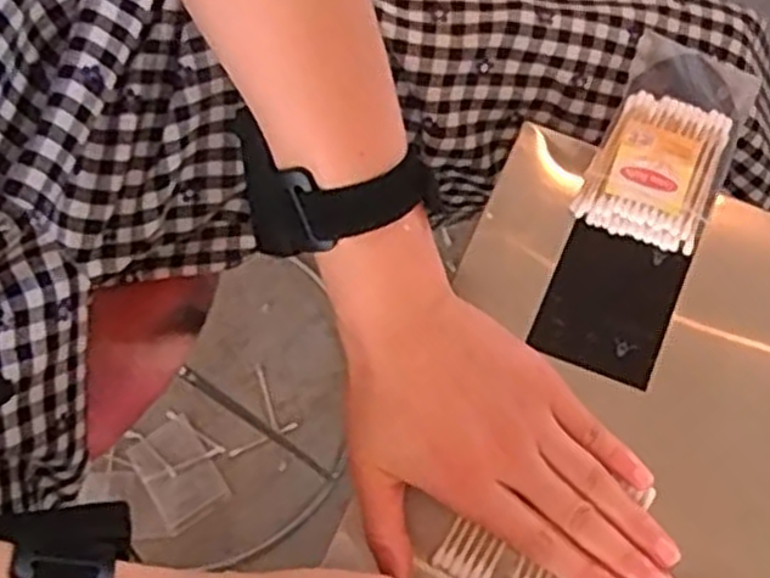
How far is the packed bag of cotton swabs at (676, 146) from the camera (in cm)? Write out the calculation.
Opposite edges: (698, 51), (621, 237)
Physical size ≈ 10.3 cm
Apparent size = √((698 − 621)² + (237 − 51)²) = 201 px
Focal length ≈ 890 px
Depth = focal length × physical size / apparent size = 890 × 10.3 / 201 = 45.6 cm
